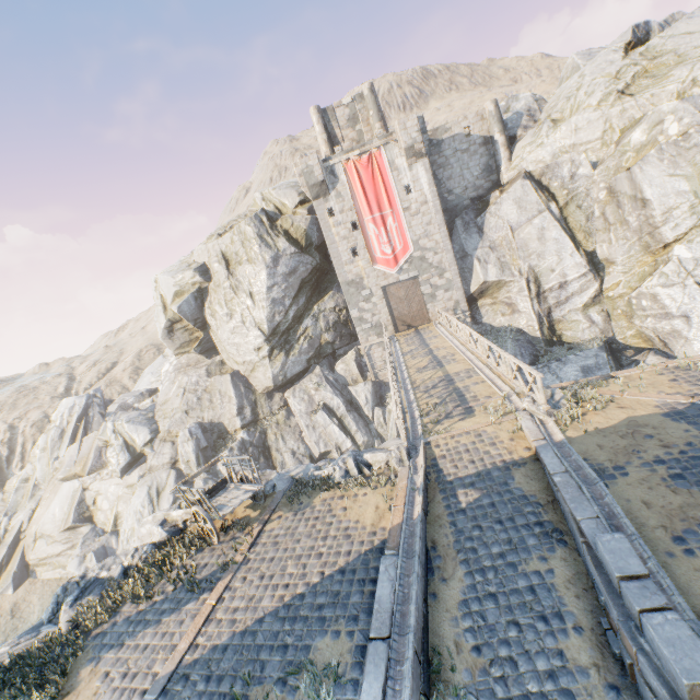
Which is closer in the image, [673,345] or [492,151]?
[673,345]

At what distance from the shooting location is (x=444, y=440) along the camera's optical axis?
429 inches

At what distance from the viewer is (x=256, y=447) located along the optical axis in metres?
28.4

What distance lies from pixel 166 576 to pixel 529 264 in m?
27.2

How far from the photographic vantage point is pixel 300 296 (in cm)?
2934

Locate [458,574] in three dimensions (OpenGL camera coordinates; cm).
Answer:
(224, -462, -719)

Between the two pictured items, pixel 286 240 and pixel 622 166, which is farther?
pixel 286 240

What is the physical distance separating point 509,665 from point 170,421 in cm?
3106

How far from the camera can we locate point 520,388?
39.9 feet

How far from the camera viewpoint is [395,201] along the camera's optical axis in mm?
26297

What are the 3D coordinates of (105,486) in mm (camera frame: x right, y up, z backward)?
(-20517, -11429, -29375)

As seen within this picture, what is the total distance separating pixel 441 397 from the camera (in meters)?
13.8

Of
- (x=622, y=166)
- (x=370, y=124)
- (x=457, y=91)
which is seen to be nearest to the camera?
(x=622, y=166)

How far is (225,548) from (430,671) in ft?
19.2

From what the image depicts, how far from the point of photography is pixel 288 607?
693cm

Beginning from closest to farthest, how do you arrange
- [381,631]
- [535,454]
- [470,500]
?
1. [381,631]
2. [470,500]
3. [535,454]

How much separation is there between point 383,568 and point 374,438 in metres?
21.0

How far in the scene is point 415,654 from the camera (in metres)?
5.39

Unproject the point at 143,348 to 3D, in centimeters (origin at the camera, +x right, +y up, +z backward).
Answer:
(-3236, 26, -5494)

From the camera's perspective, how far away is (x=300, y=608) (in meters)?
6.81

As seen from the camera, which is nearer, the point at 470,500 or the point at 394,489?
the point at 470,500

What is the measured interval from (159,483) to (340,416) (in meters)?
15.3

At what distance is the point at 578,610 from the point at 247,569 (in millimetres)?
6799
